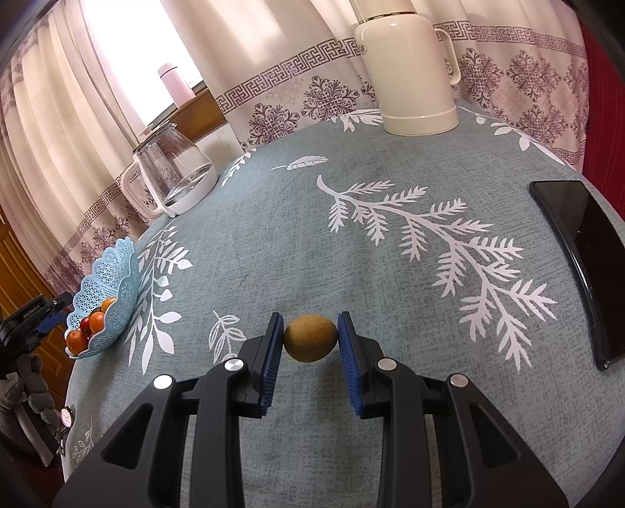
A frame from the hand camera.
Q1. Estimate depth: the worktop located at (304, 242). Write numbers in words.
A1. twenty-one centimetres

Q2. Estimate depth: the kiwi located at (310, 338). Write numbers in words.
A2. eleven centimetres

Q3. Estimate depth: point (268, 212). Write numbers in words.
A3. twenty-eight centimetres

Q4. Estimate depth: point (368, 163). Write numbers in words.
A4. twenty-seven centimetres

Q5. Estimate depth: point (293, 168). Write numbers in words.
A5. thirty-four centimetres

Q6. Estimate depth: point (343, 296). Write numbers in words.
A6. sixteen centimetres

